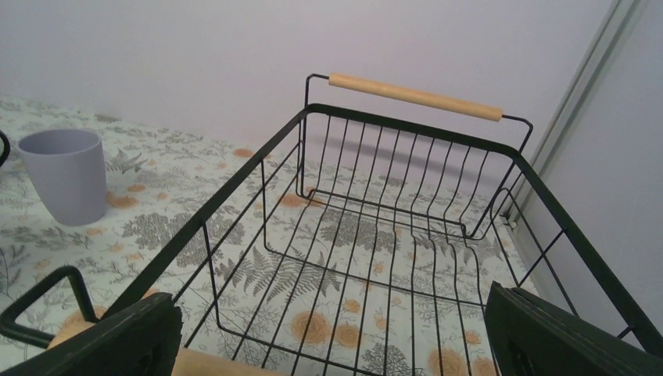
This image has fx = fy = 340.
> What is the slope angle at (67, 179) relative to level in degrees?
82
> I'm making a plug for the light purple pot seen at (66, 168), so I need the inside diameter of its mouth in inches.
2.8
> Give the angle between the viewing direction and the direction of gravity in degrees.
59
